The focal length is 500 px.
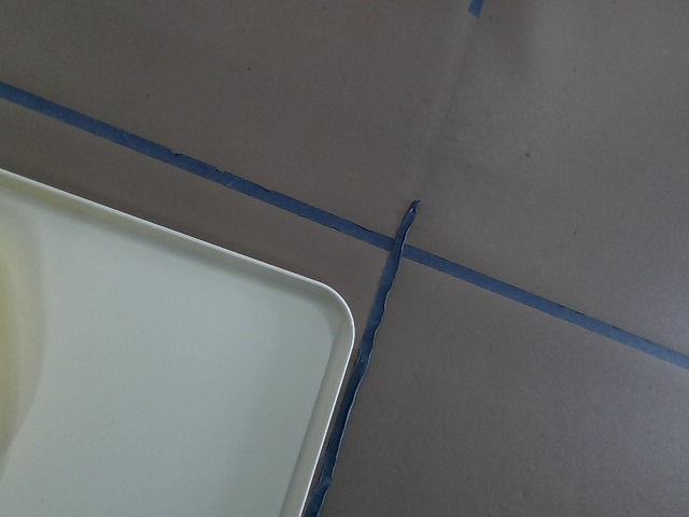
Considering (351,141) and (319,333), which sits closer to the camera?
(319,333)

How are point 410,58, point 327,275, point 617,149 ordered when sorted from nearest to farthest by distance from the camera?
point 327,275
point 410,58
point 617,149

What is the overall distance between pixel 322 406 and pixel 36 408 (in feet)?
0.56

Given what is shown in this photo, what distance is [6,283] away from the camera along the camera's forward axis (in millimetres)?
299

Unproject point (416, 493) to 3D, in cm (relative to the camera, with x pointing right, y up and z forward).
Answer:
(4.8, -15.7, 33.9)

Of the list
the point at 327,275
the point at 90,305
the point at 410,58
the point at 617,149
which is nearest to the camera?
the point at 90,305

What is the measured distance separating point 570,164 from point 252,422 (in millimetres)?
314

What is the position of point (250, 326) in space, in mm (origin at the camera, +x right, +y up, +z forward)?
(-62, -43, 327)

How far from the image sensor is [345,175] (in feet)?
1.18

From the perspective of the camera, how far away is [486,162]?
0.39m

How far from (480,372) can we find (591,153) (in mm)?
205

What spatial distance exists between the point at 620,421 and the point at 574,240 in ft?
0.47

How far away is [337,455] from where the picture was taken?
0.33 meters

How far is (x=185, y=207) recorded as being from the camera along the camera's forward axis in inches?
13.04

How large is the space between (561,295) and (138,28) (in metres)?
0.36

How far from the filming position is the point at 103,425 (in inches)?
11.81

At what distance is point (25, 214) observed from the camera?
30.7cm

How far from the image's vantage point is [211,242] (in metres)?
0.33

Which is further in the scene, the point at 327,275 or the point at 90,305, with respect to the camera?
the point at 327,275

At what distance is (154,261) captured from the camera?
0.32m

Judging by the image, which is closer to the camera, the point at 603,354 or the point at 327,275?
the point at 327,275

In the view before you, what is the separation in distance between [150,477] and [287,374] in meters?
0.10

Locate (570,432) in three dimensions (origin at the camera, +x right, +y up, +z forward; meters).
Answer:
(0.167, -0.127, 0.371)
